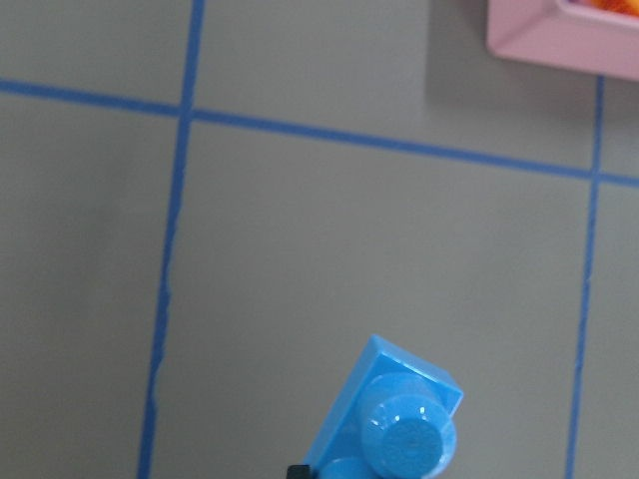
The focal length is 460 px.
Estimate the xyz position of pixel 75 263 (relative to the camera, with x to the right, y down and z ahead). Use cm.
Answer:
(-19.6, 1.7, 37.1)

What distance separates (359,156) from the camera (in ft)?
1.42

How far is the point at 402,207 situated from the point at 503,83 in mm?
169

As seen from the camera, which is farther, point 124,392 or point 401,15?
point 401,15

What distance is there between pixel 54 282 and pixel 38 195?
7.1 centimetres

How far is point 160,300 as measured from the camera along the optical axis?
38.6 centimetres

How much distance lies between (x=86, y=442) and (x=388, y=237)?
0.31m

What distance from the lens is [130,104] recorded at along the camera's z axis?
0.38 m

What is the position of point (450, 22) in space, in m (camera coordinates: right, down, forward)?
(0.128, -0.216, 0.456)

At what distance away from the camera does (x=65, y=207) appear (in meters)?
0.37

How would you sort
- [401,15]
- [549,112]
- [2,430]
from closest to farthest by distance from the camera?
[2,430] < [401,15] < [549,112]

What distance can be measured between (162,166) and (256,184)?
7.9 centimetres

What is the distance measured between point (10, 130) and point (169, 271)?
0.539 feet

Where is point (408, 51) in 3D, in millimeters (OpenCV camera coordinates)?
(85, -183, 446)

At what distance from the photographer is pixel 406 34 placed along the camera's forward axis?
0.45 meters

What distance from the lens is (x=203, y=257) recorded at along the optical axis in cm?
39.5

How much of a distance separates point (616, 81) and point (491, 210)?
0.21m

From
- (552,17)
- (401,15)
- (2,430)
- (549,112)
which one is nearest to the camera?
(2,430)

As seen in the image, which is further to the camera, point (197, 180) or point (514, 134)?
point (514, 134)

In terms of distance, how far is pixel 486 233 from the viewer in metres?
0.46

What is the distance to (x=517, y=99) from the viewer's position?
47.3 cm

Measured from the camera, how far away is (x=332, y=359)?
421 mm

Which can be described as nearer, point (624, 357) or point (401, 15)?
point (401, 15)
